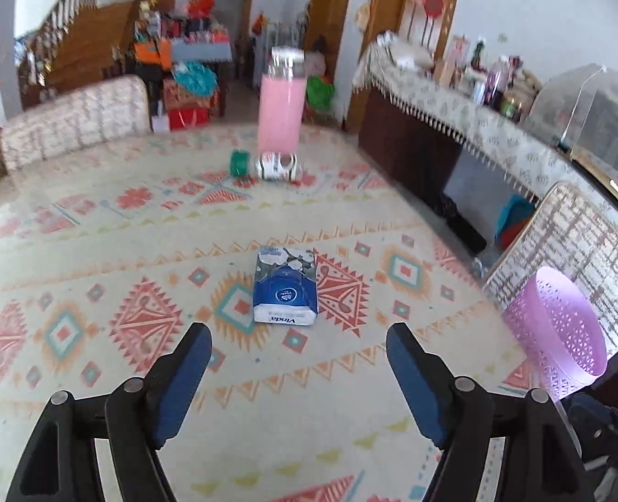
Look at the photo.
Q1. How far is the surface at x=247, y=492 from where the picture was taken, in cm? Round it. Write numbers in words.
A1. fourteen centimetres

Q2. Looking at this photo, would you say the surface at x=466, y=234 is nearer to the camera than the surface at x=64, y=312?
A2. no

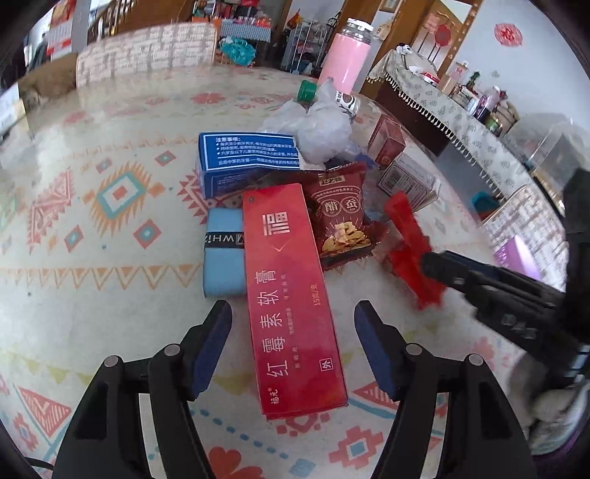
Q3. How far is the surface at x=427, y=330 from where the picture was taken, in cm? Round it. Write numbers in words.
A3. fifteen centimetres

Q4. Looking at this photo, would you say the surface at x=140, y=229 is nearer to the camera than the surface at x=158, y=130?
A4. yes

